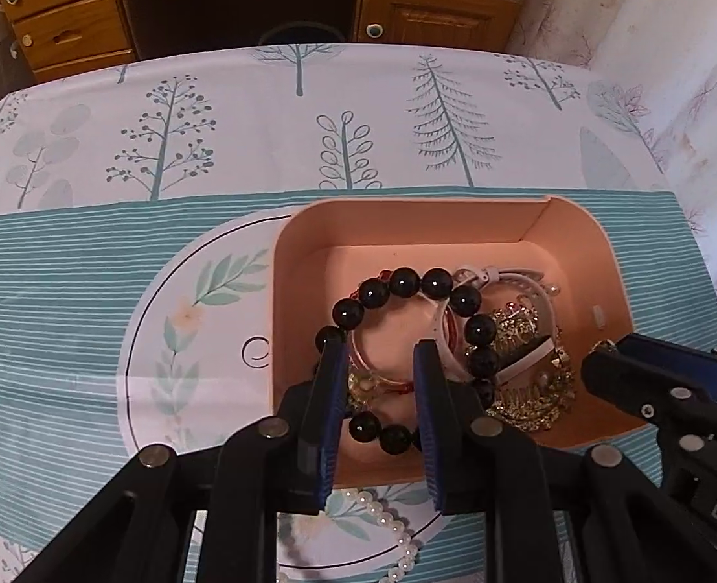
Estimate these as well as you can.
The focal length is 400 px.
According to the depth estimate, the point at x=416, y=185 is 24.8 centimetres from the camera.
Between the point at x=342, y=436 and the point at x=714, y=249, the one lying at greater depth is the point at x=714, y=249.
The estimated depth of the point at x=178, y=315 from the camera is 20.5 centimetres.
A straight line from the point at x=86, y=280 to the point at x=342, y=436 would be 17.7 centimetres long.
